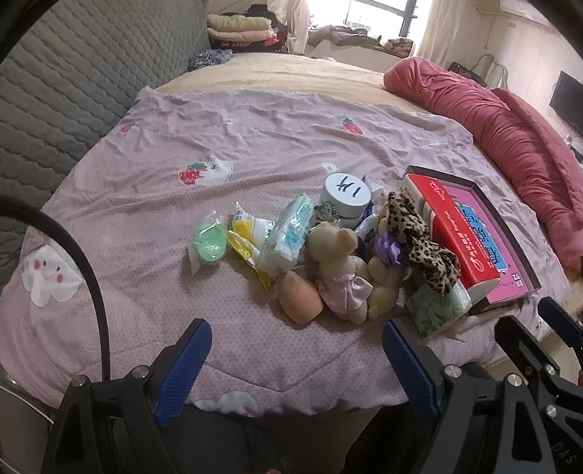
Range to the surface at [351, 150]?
494 mm
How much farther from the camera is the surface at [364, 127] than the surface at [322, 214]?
349 mm
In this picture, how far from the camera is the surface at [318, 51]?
2250 mm
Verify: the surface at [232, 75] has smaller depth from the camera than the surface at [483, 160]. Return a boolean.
false
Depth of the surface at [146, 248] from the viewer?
266 mm
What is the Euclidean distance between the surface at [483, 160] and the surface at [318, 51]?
2510 mm
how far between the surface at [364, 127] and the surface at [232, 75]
656 mm
